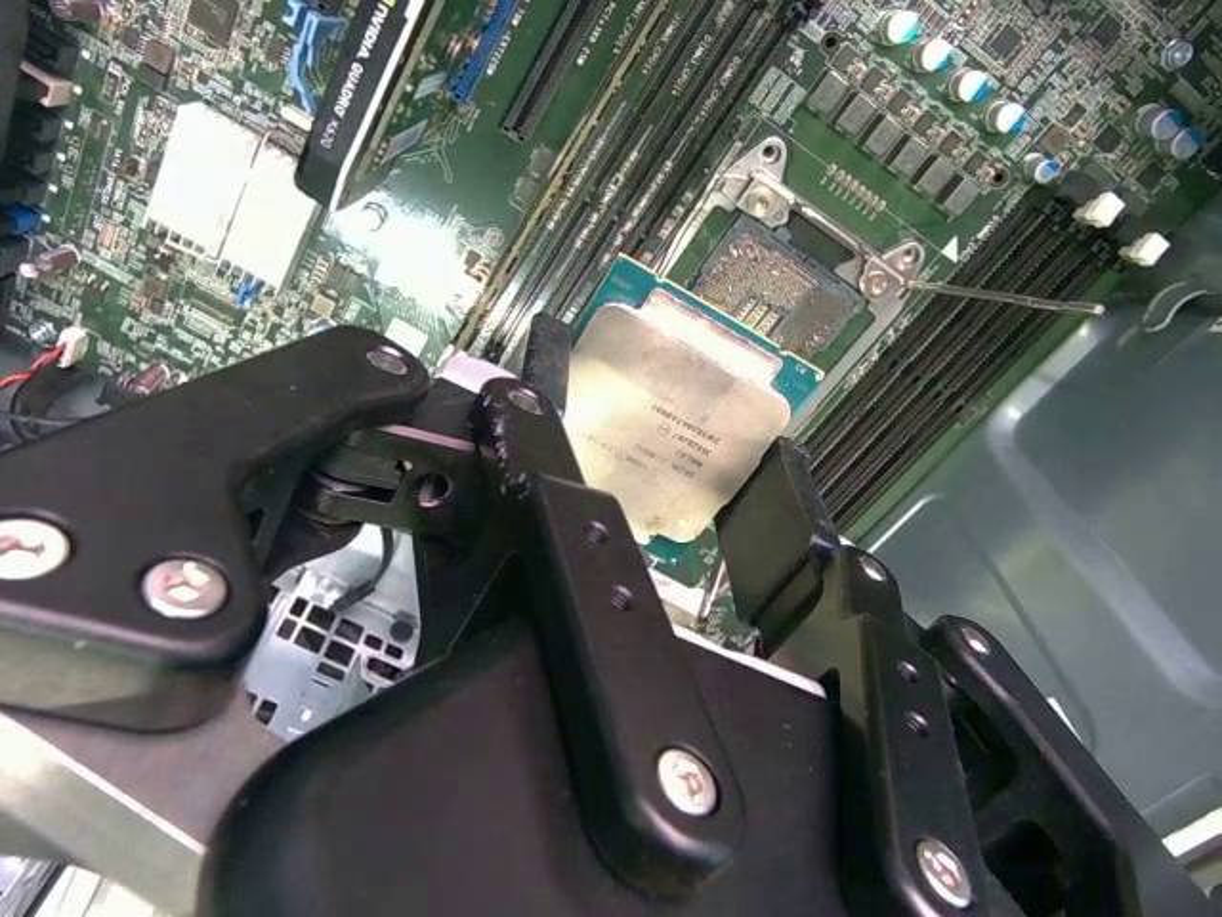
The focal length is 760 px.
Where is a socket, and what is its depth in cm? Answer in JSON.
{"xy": [783, 277], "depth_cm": 24.5}
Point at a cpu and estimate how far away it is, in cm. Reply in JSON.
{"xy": [673, 449], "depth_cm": 14.6}
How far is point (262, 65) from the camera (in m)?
0.220
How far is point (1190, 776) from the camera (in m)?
0.159
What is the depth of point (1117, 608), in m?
0.195
